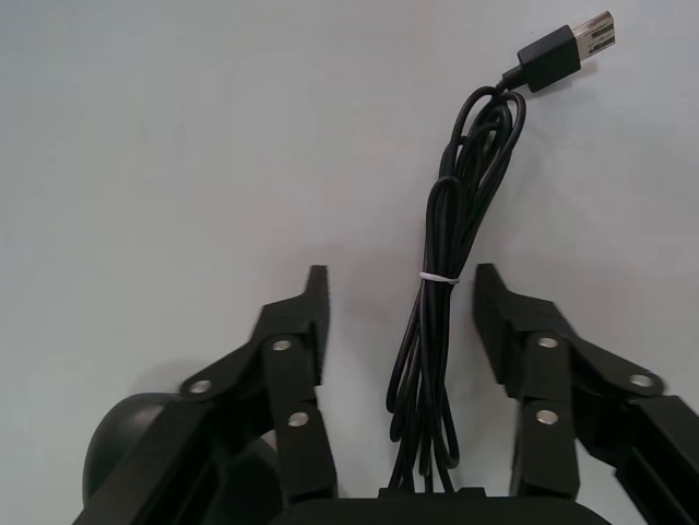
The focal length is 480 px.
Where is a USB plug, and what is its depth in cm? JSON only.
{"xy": [566, 50], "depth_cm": 15.8}
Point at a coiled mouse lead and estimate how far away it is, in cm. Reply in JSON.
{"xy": [451, 241], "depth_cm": 16.2}
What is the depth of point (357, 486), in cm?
18.7
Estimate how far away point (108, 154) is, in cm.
21.3
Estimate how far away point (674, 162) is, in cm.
17.0
